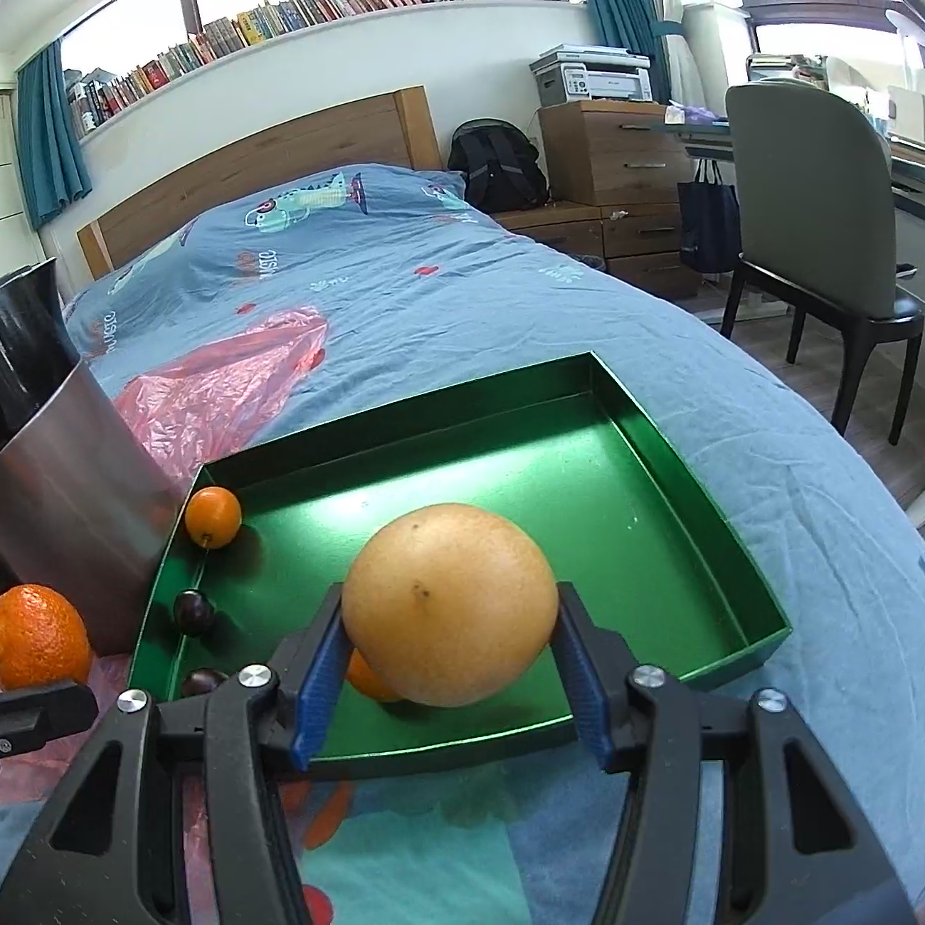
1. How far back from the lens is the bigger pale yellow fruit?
8.5 cm from the camera.
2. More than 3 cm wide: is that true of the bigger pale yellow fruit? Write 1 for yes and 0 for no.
1
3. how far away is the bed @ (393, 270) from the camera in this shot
The camera is 69.6 cm from the bed.
